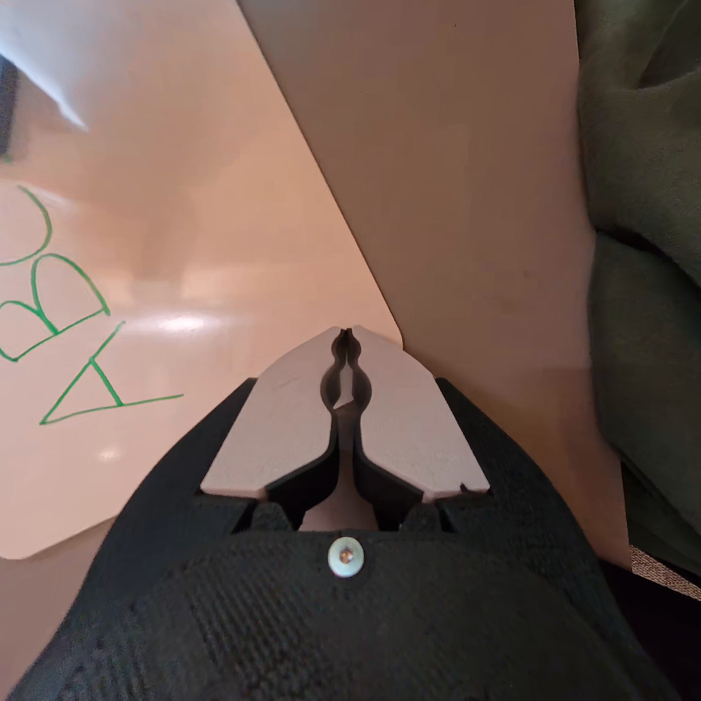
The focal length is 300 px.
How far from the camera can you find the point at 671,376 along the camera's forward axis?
0.391ft

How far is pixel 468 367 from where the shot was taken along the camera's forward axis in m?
0.149

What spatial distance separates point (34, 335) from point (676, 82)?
310 mm

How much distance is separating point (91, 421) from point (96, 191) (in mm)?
116

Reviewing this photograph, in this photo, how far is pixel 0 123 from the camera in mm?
154

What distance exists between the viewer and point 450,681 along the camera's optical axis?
1.50 inches

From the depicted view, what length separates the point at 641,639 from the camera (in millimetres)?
126

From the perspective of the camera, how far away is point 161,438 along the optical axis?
14.9 cm

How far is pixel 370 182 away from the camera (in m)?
0.152

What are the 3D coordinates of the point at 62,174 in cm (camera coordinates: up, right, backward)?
(9.0, -14.7, -15.3)

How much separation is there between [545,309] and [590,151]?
0.253 ft

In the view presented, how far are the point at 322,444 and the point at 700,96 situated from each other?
0.188m

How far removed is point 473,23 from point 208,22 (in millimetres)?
136

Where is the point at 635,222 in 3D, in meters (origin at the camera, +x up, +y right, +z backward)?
(0.054, 0.119, -0.126)

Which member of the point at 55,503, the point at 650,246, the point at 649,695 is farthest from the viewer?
the point at 55,503

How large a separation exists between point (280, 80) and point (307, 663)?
0.215 meters

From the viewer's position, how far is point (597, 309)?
14.4 cm

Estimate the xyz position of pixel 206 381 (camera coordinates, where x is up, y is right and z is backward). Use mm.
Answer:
(-15, -72, -149)

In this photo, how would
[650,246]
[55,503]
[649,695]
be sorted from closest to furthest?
[649,695] → [650,246] → [55,503]

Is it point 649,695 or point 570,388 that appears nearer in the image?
point 649,695

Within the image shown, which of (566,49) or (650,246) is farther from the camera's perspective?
(566,49)

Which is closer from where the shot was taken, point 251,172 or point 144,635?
point 144,635

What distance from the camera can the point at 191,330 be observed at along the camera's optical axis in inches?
5.91
